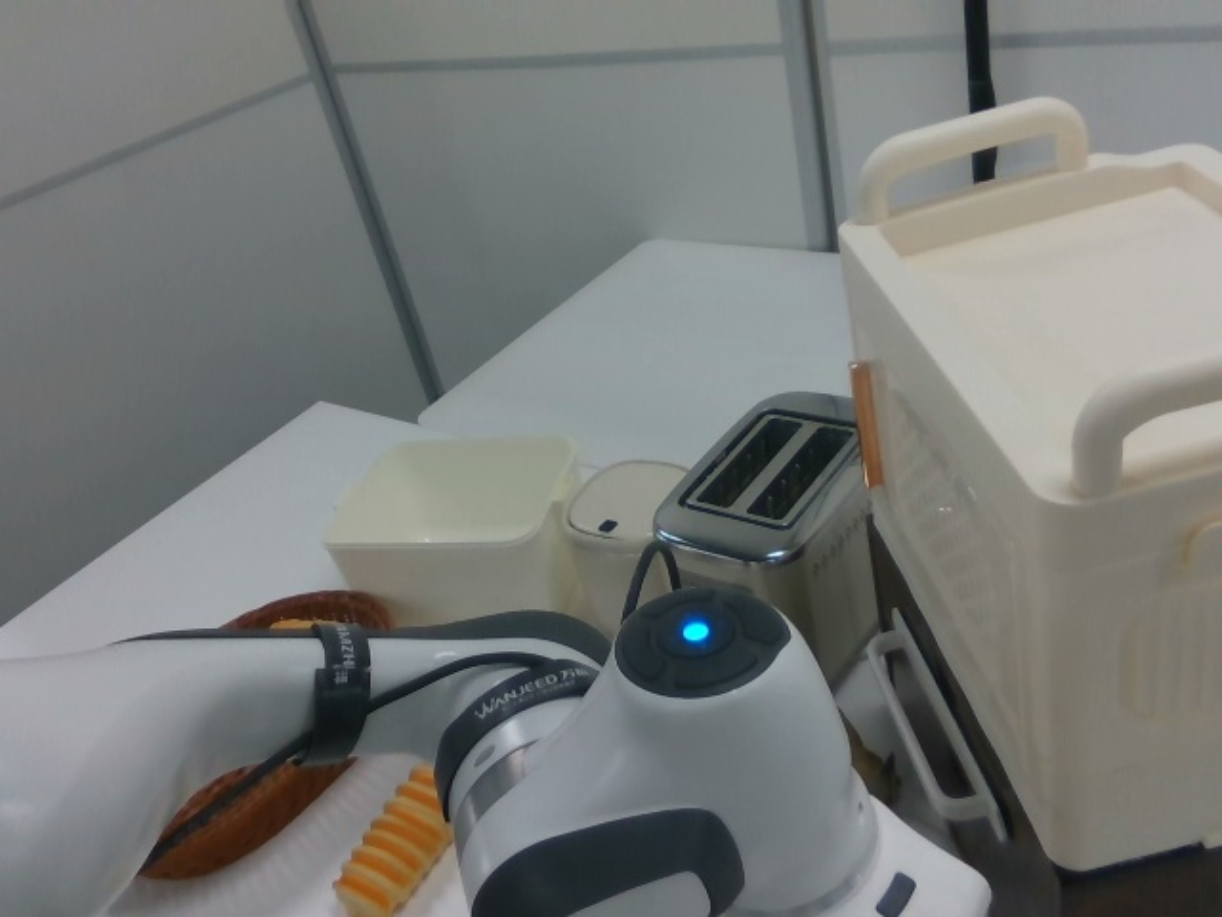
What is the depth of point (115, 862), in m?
0.410
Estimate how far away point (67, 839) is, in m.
0.389
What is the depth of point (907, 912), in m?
0.503
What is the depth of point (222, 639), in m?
0.506
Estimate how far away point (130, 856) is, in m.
0.420
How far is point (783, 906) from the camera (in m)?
0.505
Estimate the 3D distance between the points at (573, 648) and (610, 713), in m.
0.097
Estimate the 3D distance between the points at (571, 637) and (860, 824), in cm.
15.8
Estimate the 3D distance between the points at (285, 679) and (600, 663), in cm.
14.8
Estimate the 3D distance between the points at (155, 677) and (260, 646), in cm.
6.0
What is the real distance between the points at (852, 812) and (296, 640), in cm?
25.8
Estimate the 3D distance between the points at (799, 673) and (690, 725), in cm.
5.0
